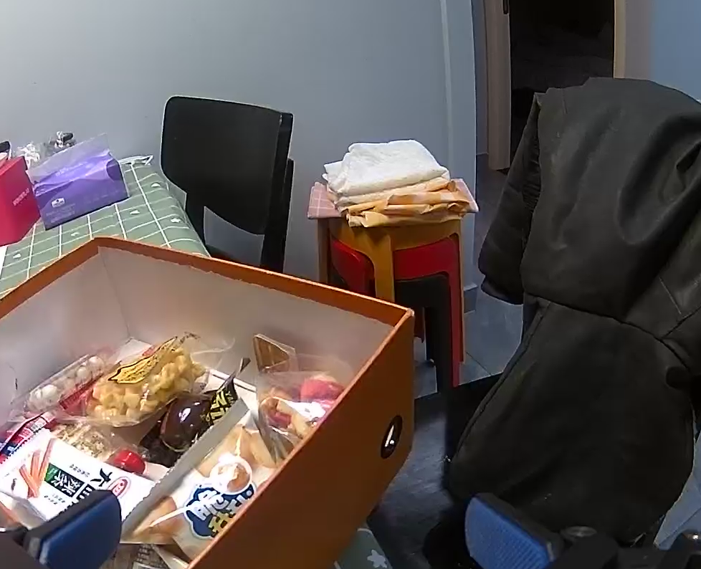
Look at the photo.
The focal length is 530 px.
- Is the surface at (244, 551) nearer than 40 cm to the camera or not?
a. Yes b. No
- a.
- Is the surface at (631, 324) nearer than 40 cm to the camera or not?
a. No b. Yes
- a.
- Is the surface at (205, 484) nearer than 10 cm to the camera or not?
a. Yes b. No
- b.
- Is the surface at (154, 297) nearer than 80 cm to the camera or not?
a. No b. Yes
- b.
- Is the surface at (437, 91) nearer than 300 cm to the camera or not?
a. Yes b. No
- a.
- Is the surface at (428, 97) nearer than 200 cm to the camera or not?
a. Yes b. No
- a.
